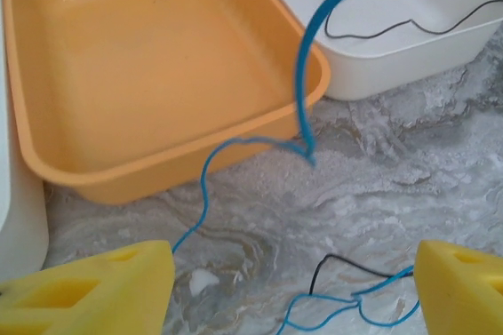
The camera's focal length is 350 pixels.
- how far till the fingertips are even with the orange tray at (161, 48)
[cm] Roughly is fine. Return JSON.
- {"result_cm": 34}
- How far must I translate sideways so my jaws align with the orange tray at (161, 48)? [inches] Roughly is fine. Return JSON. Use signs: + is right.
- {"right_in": -6}
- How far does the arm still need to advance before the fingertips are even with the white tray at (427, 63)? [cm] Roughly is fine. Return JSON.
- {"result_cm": 30}
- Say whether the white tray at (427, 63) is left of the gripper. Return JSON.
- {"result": false}
